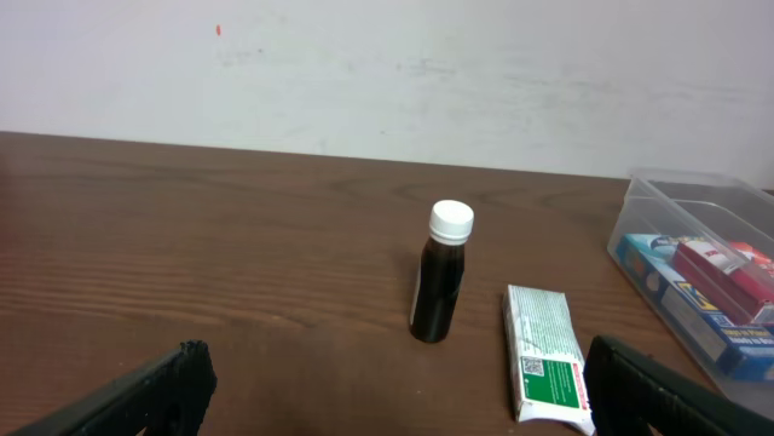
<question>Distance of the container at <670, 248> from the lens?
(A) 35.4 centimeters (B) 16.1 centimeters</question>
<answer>A</answer>
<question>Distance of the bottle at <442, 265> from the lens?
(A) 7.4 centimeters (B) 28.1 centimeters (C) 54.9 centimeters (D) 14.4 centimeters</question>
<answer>B</answer>
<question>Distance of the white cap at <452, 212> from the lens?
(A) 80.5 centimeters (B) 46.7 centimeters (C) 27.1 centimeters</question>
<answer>C</answer>
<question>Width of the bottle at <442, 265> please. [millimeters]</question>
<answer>32 millimeters.</answer>
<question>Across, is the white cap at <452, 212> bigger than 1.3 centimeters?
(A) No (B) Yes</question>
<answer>B</answer>
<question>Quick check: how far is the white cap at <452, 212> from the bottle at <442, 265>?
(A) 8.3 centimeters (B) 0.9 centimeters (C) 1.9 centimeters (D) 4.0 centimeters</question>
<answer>D</answer>
